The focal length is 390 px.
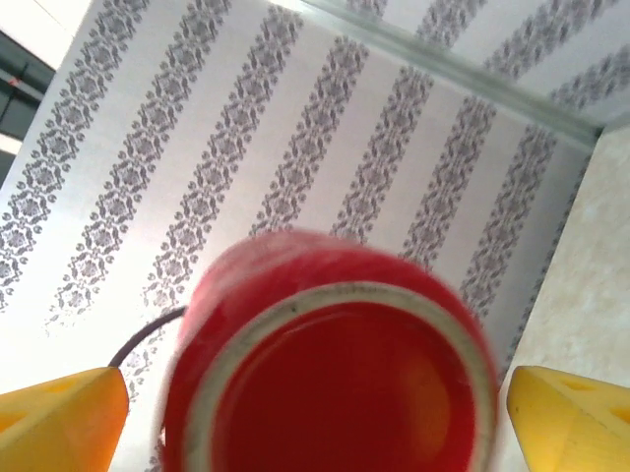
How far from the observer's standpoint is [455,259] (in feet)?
2.384

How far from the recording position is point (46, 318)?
677 mm

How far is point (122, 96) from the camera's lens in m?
0.689

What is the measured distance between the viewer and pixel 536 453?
3.27 inches

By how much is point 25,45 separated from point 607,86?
2471 millimetres

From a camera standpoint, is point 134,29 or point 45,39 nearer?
point 134,29

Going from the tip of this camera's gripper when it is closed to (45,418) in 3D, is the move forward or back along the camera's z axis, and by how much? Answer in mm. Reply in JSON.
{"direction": "back", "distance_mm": 26}

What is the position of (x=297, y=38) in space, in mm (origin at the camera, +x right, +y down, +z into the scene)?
(-32, -373, 712)

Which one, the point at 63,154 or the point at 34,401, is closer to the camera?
the point at 34,401

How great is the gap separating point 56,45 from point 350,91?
2139mm

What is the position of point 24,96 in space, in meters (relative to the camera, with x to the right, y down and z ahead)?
(-2.204, -1.086, 2.899)

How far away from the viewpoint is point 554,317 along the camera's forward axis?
1.982 feet

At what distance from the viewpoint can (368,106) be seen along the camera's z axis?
71.9 cm

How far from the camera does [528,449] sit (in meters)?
0.086

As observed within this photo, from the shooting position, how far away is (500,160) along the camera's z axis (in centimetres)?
73.4

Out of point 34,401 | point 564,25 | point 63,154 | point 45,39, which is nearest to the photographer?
point 34,401

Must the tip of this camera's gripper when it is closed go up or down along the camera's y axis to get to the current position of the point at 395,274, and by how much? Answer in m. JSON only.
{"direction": "up", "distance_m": 0.028}

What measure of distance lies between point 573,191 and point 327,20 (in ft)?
1.875

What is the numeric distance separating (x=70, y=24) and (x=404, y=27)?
2.137 metres

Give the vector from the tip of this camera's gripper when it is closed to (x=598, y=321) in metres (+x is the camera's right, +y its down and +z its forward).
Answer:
(0.385, 0.075, 0.428)

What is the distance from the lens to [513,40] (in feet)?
2.002

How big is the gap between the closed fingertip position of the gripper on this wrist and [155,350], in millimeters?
682

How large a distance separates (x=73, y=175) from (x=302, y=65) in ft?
1.501

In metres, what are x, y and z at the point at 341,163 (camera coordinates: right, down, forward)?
(0.048, -0.141, 0.715)

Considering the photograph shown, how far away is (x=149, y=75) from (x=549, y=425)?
782 mm

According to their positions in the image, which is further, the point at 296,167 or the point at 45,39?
the point at 45,39

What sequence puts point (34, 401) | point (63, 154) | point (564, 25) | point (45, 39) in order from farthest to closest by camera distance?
1. point (45, 39)
2. point (63, 154)
3. point (564, 25)
4. point (34, 401)
